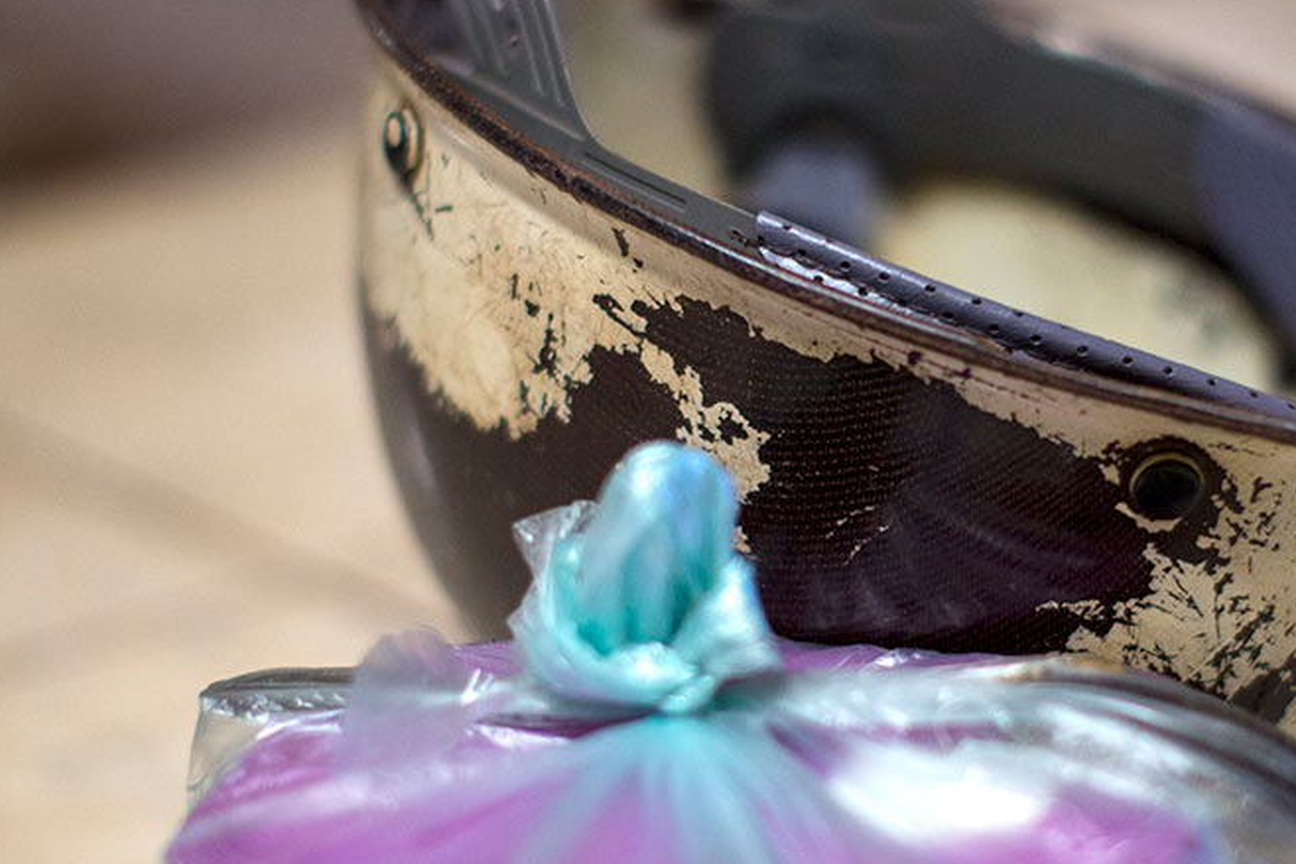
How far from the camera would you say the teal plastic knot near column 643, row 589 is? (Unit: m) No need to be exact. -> 0.66 m
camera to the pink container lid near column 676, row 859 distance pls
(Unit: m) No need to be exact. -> 0.63 m
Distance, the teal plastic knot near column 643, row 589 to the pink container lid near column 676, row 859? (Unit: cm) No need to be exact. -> 5 cm
